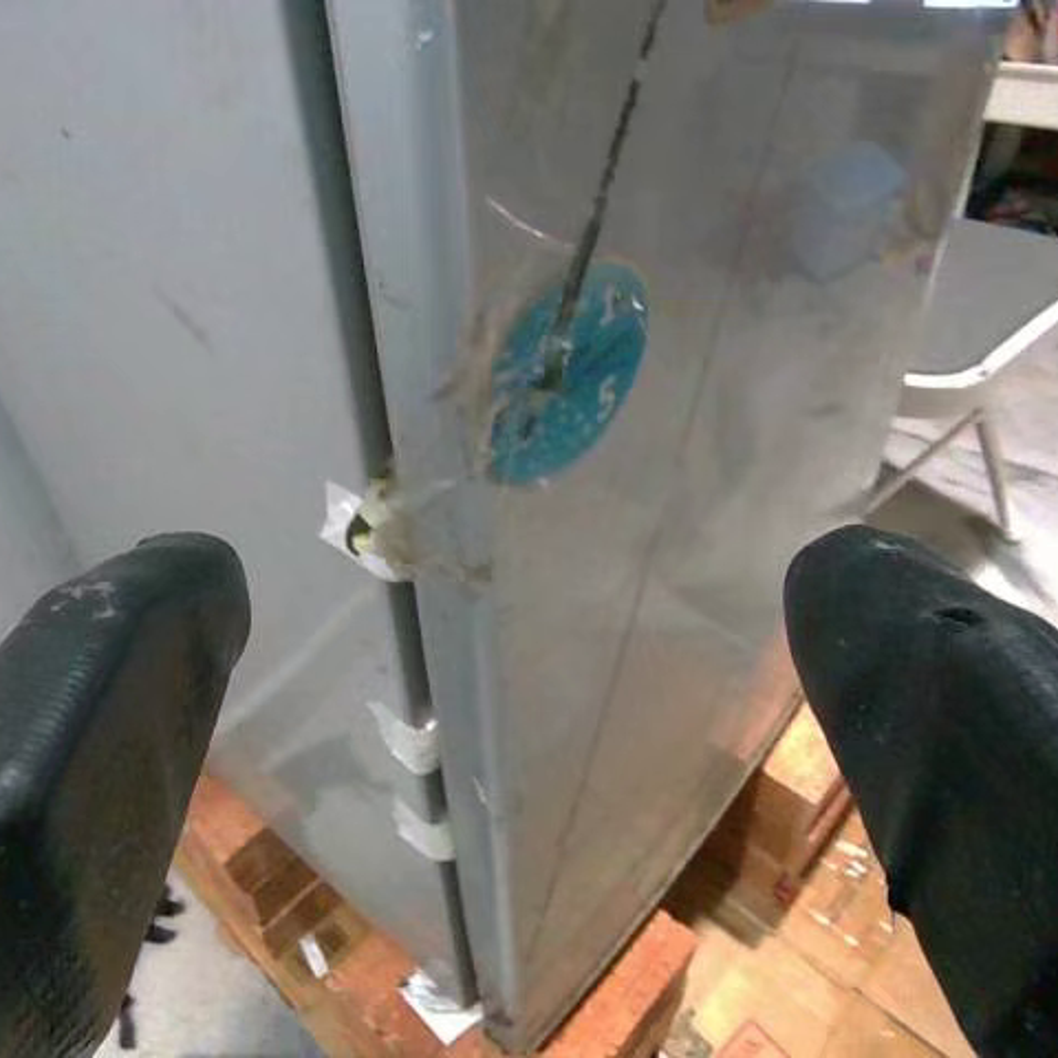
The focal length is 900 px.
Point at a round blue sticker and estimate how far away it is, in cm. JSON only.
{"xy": [556, 391], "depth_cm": 25.9}
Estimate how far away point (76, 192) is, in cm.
32.1
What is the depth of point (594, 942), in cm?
57.6
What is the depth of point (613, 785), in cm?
46.4
